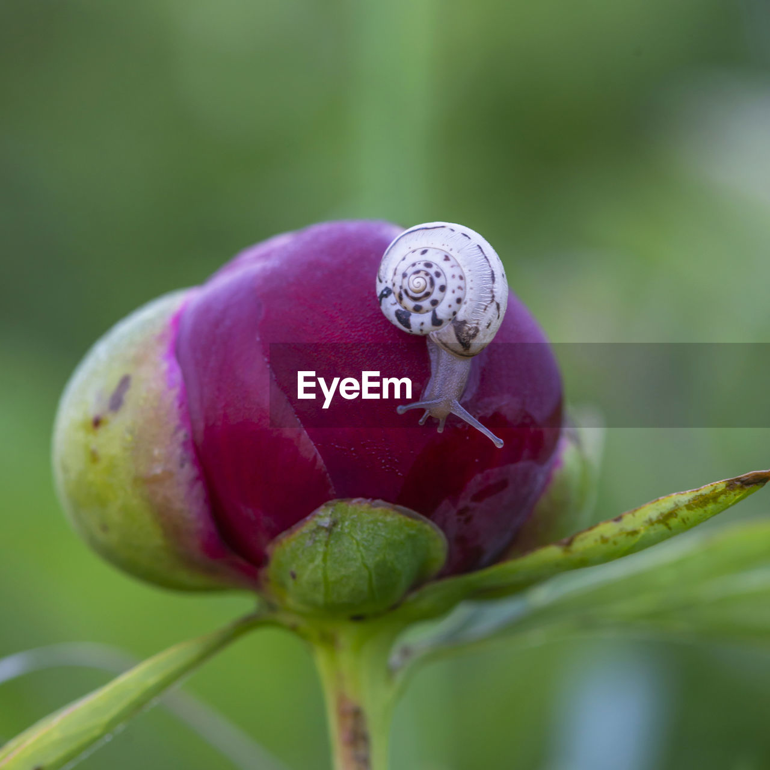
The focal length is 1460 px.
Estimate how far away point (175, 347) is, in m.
0.10
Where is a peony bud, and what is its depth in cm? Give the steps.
Position in the image: (274, 456)
Edges: (58, 434), (558, 406)
Size in pixels = √((558 - 58)² + (434 - 406)²) = 501 px
Actual size ≈ 3.3 cm
Distance from the camera = focal length × actual size / size in pixels = 1460 × 3.3 / 501 = 9.6 cm
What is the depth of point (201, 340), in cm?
9.7
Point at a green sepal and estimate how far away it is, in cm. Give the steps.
Position in the image: (354, 558)
Edges: (263, 578), (444, 538)
Size in pixels = √((444 - 263)² + (578 - 538)²) = 185 px
Actual size ≈ 1.2 cm
Distance from the camera = focal length × actual size / size in pixels = 1460 × 1.2 / 185 = 9.5 cm
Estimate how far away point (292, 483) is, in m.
0.09
